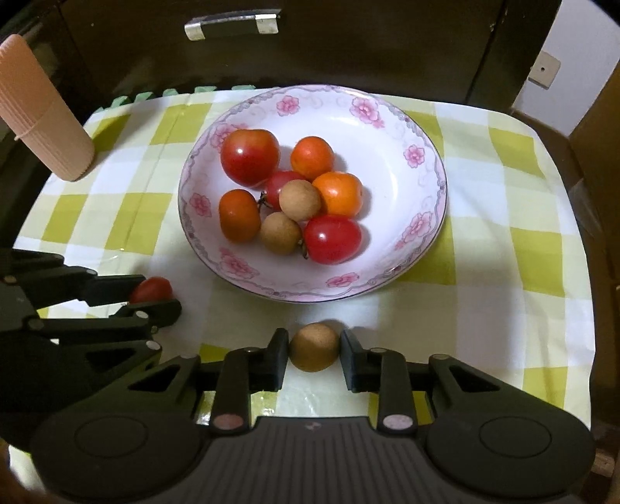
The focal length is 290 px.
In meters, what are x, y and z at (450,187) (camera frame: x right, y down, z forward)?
(0.112, -0.066, 0.208)

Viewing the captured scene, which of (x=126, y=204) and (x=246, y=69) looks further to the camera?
(x=246, y=69)

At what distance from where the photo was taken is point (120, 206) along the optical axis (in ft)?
0.710

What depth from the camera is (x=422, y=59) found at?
0.644 feet

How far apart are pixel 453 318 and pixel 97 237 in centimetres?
29.5

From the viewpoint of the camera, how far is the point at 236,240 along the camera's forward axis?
180 mm

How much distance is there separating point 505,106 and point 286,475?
32.7cm

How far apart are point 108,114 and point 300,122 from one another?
266 millimetres

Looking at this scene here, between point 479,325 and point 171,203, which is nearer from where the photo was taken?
point 479,325

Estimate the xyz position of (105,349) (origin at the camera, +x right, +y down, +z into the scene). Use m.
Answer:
(-0.080, 0.031, 0.089)

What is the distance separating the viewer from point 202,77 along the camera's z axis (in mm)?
252

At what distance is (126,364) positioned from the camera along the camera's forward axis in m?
0.091

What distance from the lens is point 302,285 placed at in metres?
0.166

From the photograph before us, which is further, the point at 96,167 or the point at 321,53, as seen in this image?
the point at 96,167

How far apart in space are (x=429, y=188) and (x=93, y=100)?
447 millimetres

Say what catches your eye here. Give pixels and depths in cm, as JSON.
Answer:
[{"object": "plate", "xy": [395, 255], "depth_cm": 16.7}, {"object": "table", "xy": [484, 232], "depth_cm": 19.3}, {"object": "longan", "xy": [314, 346], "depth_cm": 13.4}]

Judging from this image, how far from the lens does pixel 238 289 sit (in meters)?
0.191

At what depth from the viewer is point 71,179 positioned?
22.4 centimetres
